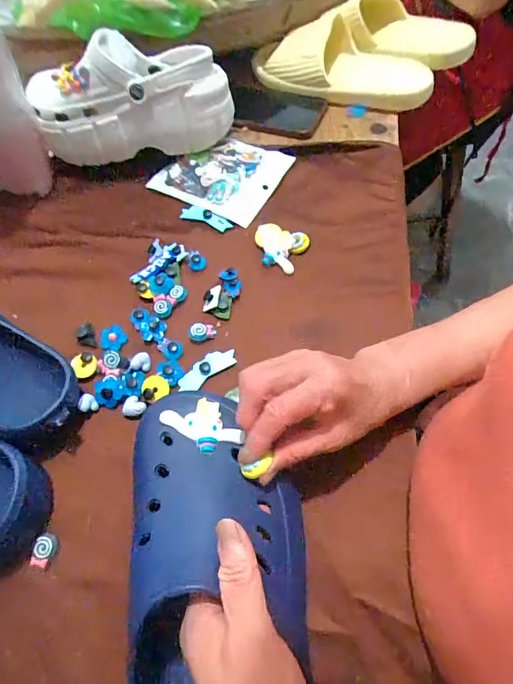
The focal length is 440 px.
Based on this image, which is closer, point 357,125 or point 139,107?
point 139,107

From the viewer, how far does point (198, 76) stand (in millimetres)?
475

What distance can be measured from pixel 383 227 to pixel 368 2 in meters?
0.378

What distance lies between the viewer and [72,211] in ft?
1.709

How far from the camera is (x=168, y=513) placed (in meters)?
0.281

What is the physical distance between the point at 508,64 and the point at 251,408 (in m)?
0.752

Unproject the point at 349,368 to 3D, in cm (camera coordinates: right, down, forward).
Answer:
(6.5, 1.8, 30.4)

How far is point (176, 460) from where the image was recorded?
0.304 m

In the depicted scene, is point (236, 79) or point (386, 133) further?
point (236, 79)

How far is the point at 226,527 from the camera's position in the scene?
23.4cm

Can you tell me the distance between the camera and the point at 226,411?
0.328 meters

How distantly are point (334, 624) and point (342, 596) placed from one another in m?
0.018

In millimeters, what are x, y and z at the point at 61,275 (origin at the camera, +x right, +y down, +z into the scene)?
(-208, -71, 466)

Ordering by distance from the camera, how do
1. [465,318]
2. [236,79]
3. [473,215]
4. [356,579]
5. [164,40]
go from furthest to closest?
[473,215], [236,79], [164,40], [465,318], [356,579]

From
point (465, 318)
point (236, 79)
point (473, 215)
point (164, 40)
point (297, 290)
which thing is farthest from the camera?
point (473, 215)

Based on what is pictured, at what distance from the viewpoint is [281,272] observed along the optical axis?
0.465m

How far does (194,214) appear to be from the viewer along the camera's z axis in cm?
50.1

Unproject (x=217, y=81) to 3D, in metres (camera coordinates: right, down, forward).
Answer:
(-0.043, -0.290, 0.486)

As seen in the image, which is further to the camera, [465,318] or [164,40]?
[164,40]

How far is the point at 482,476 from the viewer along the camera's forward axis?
23.3 centimetres

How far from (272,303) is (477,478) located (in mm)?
289

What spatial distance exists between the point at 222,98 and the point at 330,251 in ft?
0.711

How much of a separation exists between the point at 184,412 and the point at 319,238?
249 mm
